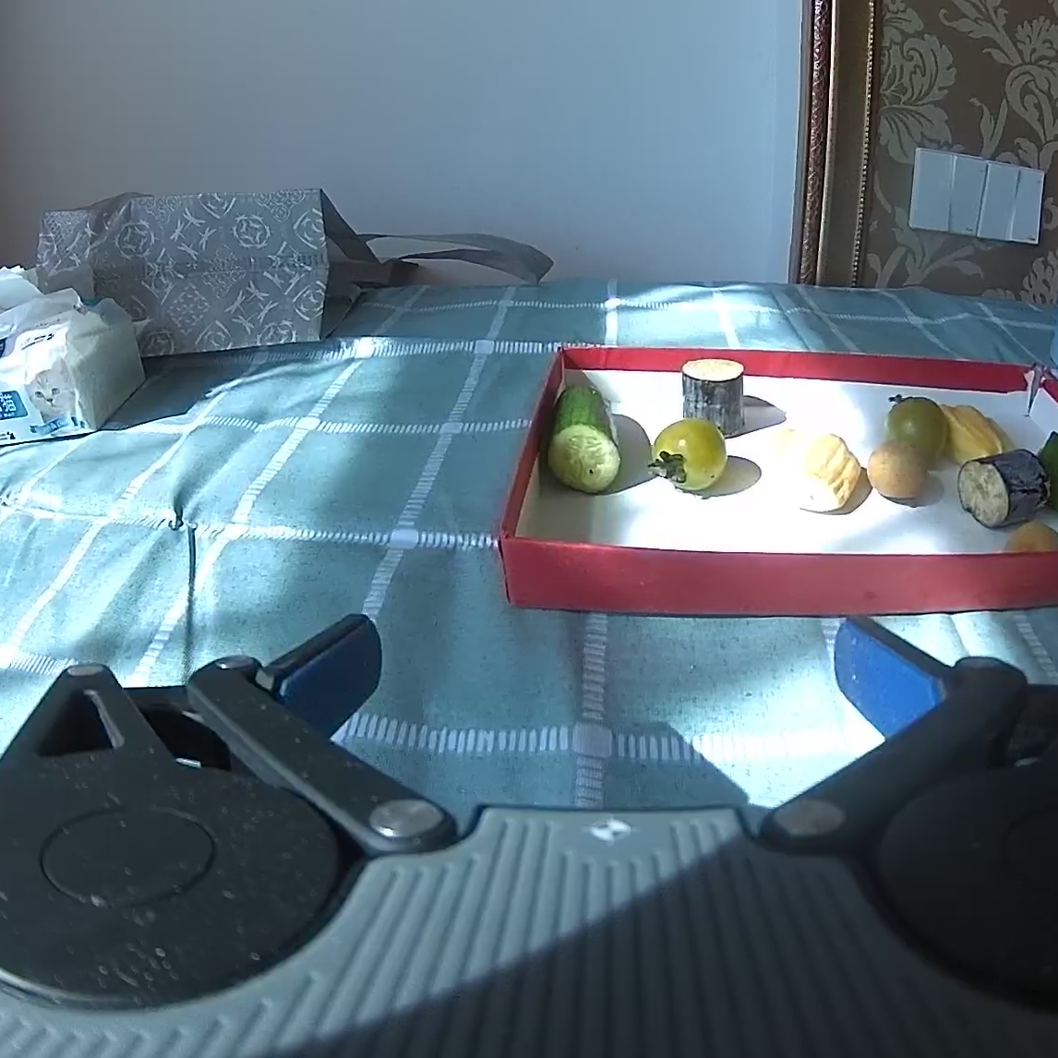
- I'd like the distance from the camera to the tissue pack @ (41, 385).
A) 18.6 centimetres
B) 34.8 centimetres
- B
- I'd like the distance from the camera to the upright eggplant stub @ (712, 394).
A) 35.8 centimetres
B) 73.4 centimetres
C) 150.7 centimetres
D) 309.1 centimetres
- A
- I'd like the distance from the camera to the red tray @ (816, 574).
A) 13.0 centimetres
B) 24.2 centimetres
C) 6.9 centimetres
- B
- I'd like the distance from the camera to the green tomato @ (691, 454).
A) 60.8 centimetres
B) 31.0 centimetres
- B
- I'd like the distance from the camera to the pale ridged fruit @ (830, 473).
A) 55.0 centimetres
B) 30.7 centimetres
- B
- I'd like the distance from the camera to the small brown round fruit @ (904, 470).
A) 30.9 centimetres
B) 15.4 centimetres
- A
